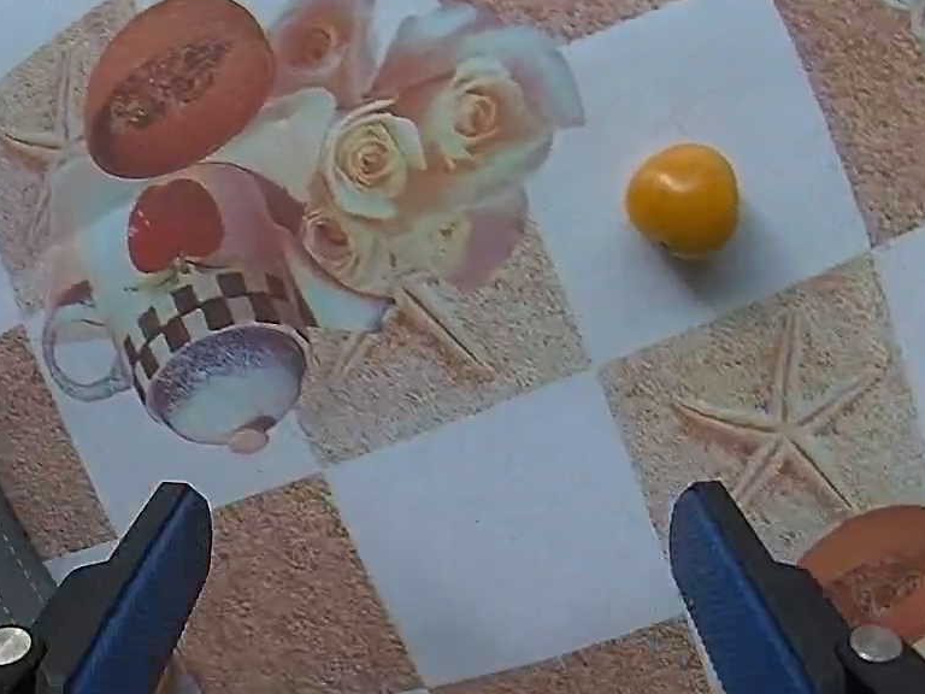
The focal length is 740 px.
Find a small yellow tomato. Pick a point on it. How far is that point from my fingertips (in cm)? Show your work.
Where the fingertips would meet: pixel (444, 506), depth ≈ 12.9 cm
Small yellow tomato: pixel (681, 194), depth ≈ 12.9 cm
Ahead = object depth - fingertip depth = 12.9 - 12.9 = 0.0 cm
Right of the fingertips ≈ 4.3 cm
Down from the fingertips ≈ -5.6 cm
Straight-line distance = √(ahead² + right² + down²) = √(0.0² + 4.3² + (-5.6)²) = 7.1 cm
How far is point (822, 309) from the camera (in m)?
0.143
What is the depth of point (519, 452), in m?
0.158
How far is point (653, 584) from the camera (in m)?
0.156
